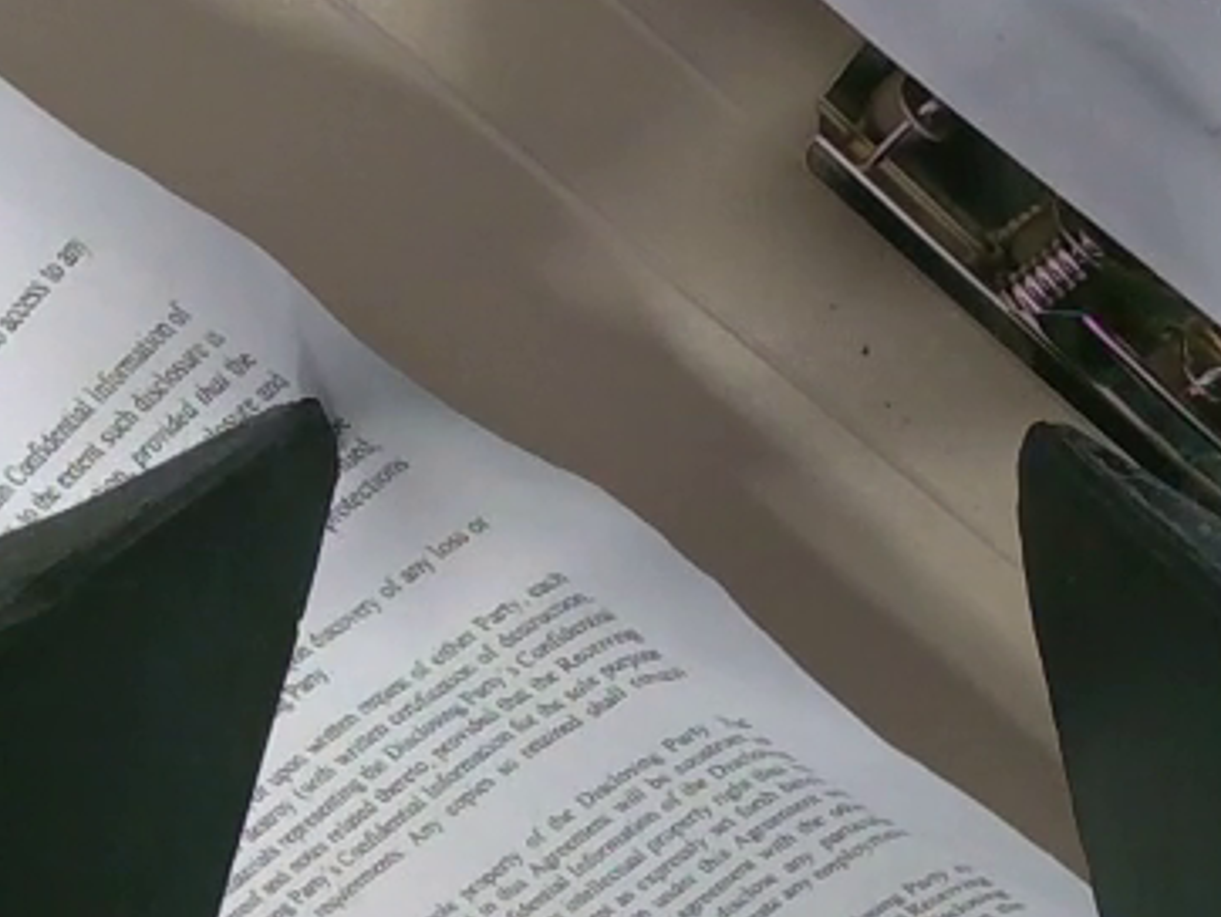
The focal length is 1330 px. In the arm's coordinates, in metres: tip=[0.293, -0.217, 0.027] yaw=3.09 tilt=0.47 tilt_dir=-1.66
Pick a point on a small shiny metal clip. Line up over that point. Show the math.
Small shiny metal clip: at (1165, 382)
Spot straight below the gripper: (671, 384)
Error right in the picture ~ 0.060 m
Error up in the picture ~ 0.002 m
Picture right, in the arm's axes = (cos(yaw), sin(yaw)) = (cos(3.09), sin(3.09)) = (-0.999, 0.052)
Picture up, in the arm's axes = (-sin(yaw), cos(yaw)) = (-0.052, -0.999)
Move = error right * picture right + error up * picture up = 0.060 * (-0.999, 0.052) + 0.002 * (-0.052, -0.999) = (-0.060, 0.001) m
Target = tip + move = (0.293, -0.217) + (-0.060, 0.001) = (0.233, -0.216) m
Distance to move = sqrt((-0.060)**2 + 0.001**2) = 0.060 m
Lined up already (within 0.02 m)? 0.060 >= 0.02, so no
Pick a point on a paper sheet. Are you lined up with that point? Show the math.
Paper sheet: at (571, 837)
Spot straight below the gripper: (671, 384)
Error right in the picture ~ -0.015 m
Error up in the picture ~ -0.078 m
Picture right, in the arm's axes = (cos(yaw), sin(yaw)) = (cos(3.09), sin(3.09)) = (-0.999, 0.052)
Picture up, in the arm's axes = (-sin(yaw), cos(yaw)) = (-0.052, -0.999)
Move = error right * picture right + error up * picture up = -0.015 * (-0.999, 0.052) + (-0.078) * (-0.052, -0.999) = (0.019, 0.077) m
Target = tip + move = (0.293, -0.217) + (0.019, 0.077) = (0.312, -0.140) m
Distance to move = sqrt(0.019**2 + 0.077**2) = 0.079 m
Lined up (within 0.02 m)? 0.079 >= 0.02, so no
